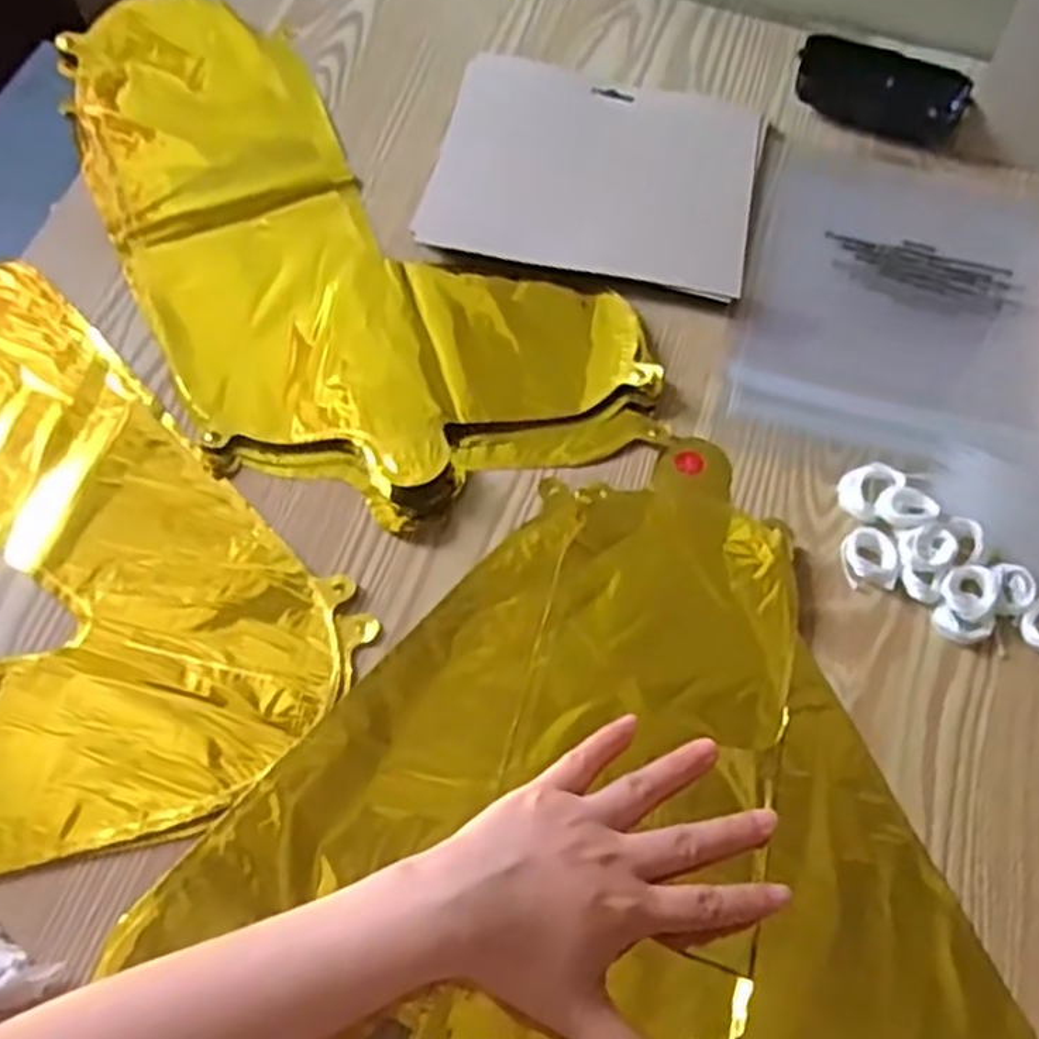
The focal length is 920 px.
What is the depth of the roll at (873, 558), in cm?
46.8
